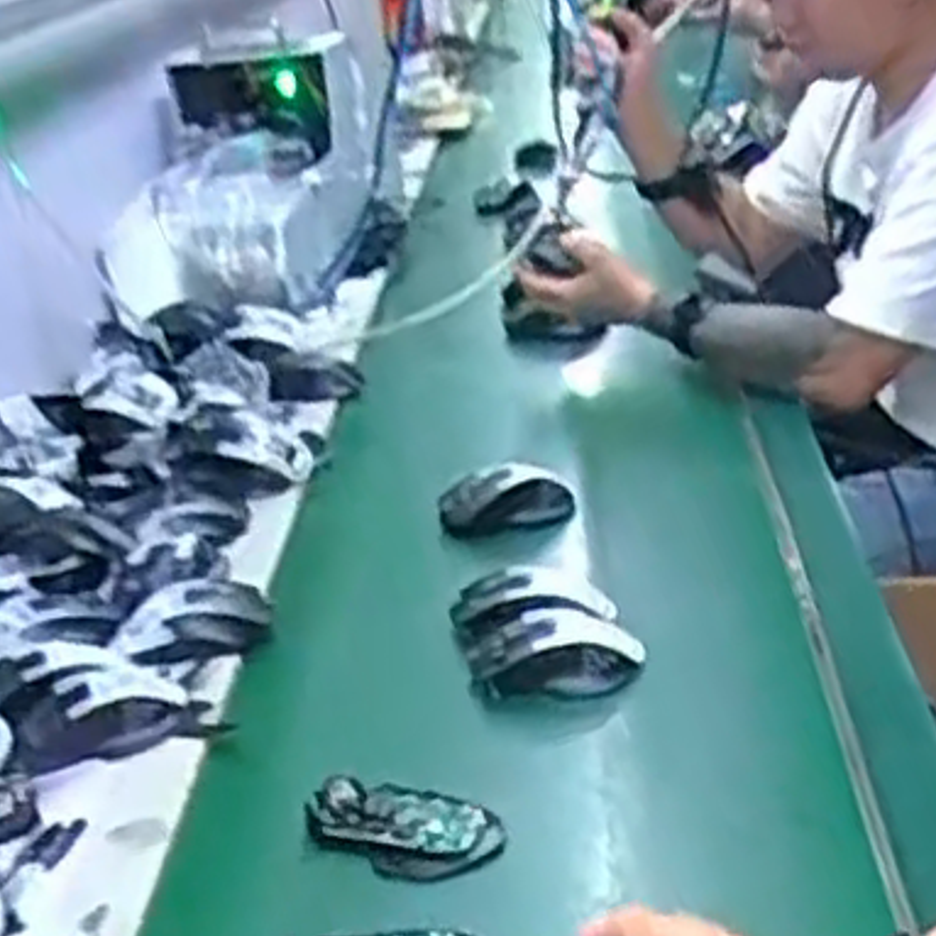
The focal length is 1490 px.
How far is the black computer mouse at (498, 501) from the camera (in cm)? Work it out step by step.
Endpoints: (437, 511), (571, 488)
Real size ≈ 11.2 cm
Size in the image = √((571 - 437)² + (511 - 488)²) = 136 px
Depth = focal length × real size / size in the image = 1490 × 11.2 / 136 = 122.7 cm
